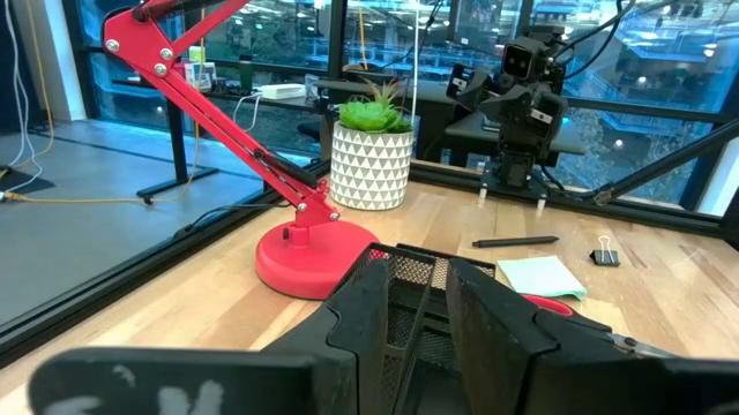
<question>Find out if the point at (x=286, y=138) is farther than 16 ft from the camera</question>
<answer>No.</answer>
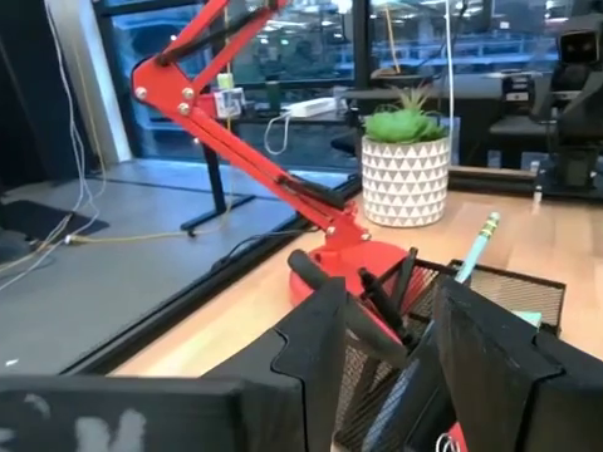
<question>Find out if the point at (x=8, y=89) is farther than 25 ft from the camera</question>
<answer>No.</answer>
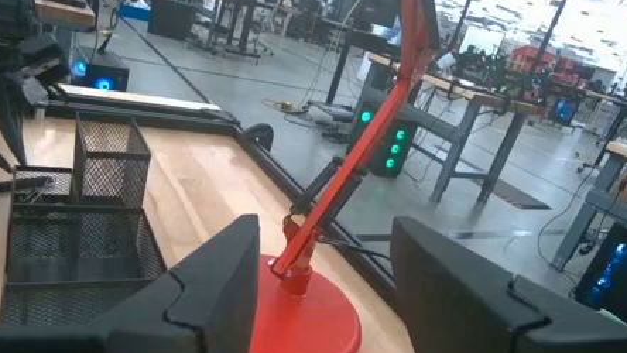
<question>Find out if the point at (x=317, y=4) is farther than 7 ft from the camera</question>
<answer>Yes.</answer>
